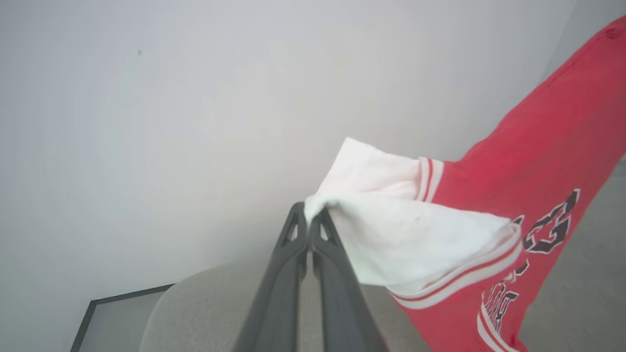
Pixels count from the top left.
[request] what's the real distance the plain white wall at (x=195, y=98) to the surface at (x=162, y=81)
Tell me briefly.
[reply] About 50 mm apart.
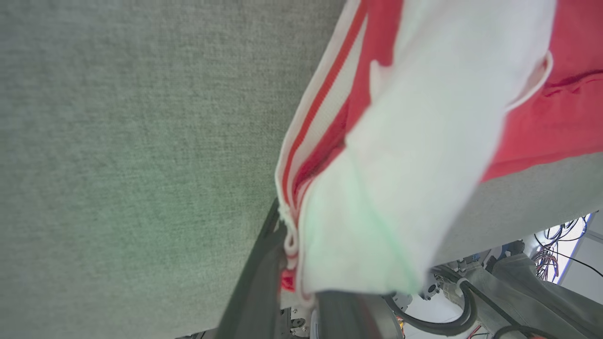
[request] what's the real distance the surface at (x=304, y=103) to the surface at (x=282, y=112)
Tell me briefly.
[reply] About 9 mm apart.
